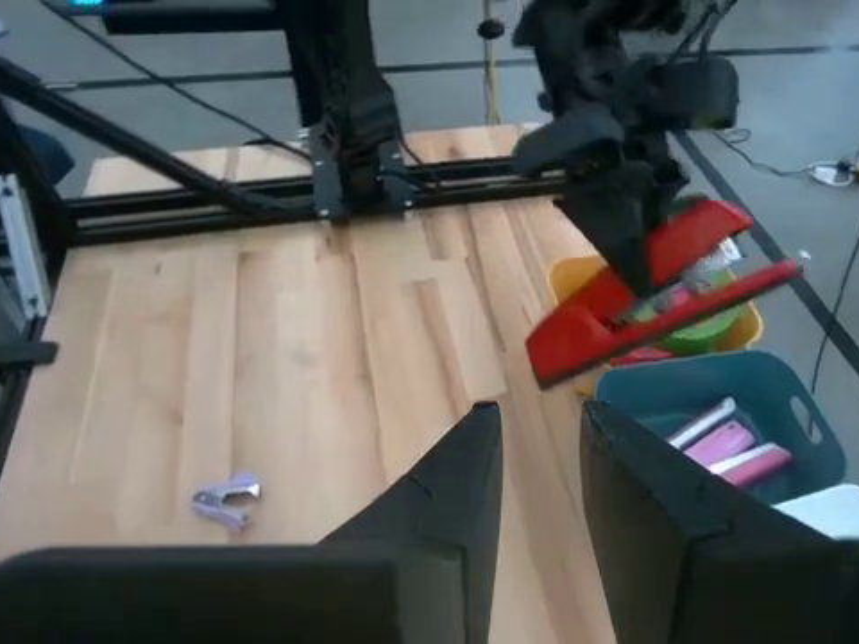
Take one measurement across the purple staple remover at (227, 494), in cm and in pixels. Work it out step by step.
Physical size ≈ 4.2 cm
Edge pixels: (216, 519), (238, 472)
Size in pixels = √((238 - 216)² + (519 - 472)²) = 52 px
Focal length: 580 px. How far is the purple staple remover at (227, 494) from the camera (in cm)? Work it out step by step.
Distance from the camera = focal length × physical size / size in pixels = 580 × 4.2 / 52 = 46.8 cm
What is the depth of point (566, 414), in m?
0.595
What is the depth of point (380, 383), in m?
0.604
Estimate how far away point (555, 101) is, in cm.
37.9
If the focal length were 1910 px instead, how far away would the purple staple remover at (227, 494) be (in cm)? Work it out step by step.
Distance from the camera = focal length × physical size / size in pixels = 1910 × 4.2 / 52 = 154.3 cm
